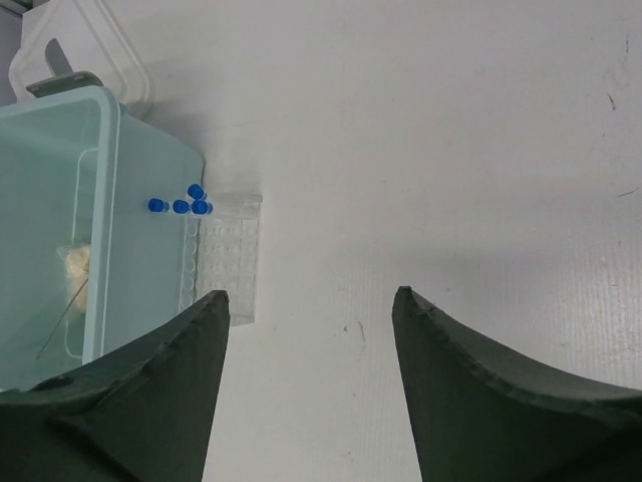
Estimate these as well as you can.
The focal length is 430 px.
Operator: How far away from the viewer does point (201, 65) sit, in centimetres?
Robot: 50.7 centimetres, roughly.
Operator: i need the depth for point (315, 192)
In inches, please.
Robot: The camera is 16.8 inches from point (315, 192).
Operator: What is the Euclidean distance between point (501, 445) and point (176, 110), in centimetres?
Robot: My estimate is 53.3 centimetres.
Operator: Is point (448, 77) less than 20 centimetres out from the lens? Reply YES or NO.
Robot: NO.
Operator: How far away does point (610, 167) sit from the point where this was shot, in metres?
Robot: 0.316 metres, roughly.
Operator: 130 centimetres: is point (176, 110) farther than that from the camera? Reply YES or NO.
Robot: NO.
